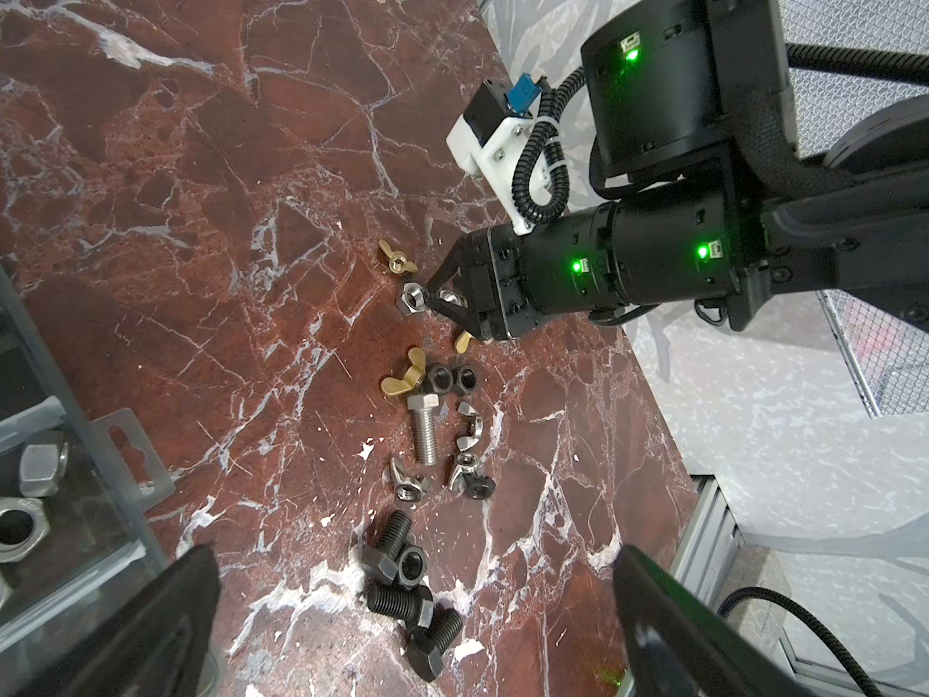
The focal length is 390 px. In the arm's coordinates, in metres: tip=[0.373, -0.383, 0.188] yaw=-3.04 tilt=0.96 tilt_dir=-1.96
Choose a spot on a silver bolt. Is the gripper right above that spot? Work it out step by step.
Silver bolt: pixel (419, 402)
Spot straight below the gripper: (251, 530)
Gap right in the picture ≈ 0.104 m
Gap up in the picture ≈ 0.078 m
Picture right, in the arm's axes = (cos(yaw), sin(yaw)) = (cos(-3.04), sin(-3.04)) = (-0.995, -0.101)
Picture up, in the arm's axes = (-sin(yaw), cos(yaw)) = (0.101, -0.995)
Move = gap right × picture right + gap up × picture up = 0.104 × (-0.995, -0.101) + 0.078 × (0.101, -0.995) = (-0.096, -0.088) m
Goal = tip + move = (0.373, -0.383) + (-0.096, -0.088) = (0.277, -0.471) m
Length of the move = √((-0.096)² + (-0.088)²) = 0.130 m
Lined up (within 0.02 m)? 0.130 ≥ 0.02, so no
